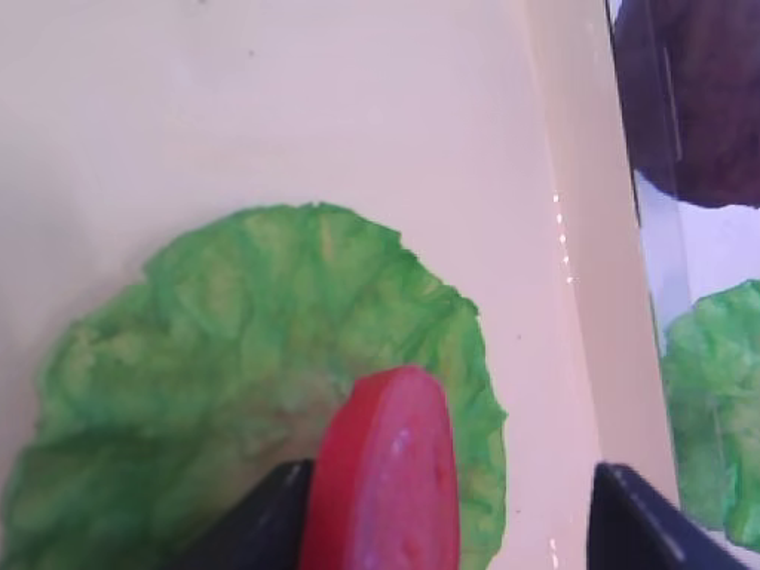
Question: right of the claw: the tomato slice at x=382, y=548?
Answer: no

